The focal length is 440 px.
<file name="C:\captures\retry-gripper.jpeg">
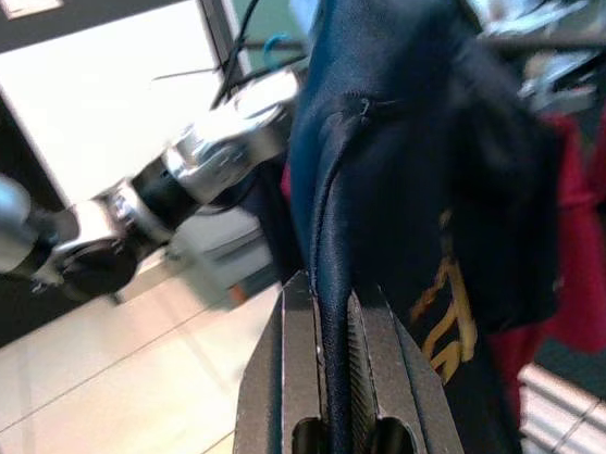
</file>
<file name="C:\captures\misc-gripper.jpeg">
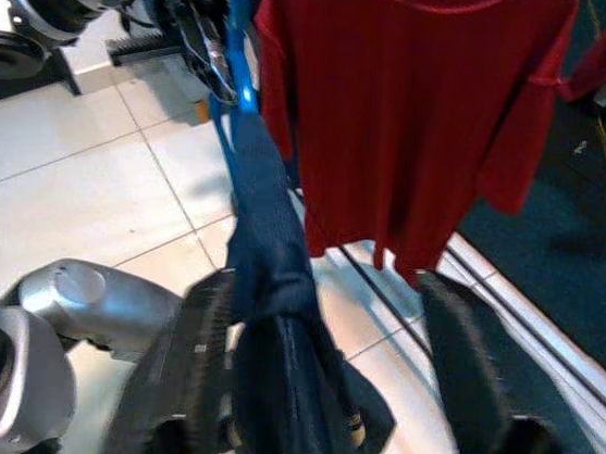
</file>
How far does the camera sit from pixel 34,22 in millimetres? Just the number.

297

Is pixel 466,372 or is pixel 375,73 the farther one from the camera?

pixel 375,73

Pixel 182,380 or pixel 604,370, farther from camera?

pixel 604,370

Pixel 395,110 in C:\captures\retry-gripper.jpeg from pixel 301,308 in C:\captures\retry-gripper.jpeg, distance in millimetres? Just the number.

69

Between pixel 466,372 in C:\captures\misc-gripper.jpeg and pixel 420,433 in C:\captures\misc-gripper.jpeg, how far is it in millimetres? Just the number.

829

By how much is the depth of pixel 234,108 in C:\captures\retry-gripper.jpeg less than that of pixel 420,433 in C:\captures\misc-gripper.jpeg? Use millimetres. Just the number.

472

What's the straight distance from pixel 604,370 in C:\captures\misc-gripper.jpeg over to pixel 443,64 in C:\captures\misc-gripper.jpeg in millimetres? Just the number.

750

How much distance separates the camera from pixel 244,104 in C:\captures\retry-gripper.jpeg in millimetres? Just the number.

338

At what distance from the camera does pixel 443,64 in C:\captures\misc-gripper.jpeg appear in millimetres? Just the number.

517

